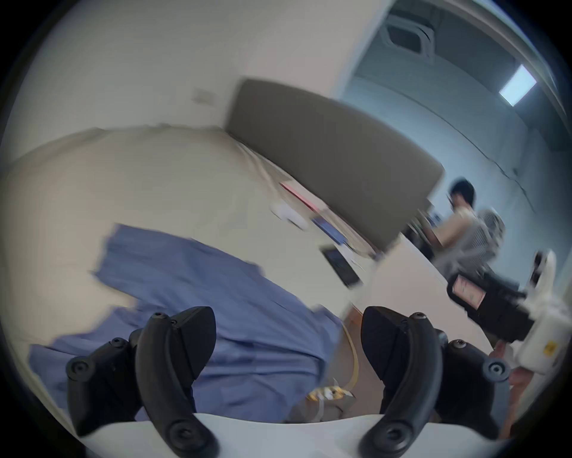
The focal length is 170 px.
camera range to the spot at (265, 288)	34.6 cm.
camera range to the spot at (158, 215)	34.5 cm.
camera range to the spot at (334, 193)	80.5 cm.
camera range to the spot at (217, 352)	20.6 cm.
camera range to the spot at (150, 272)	24.6 cm.
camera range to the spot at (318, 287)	41.3 cm.
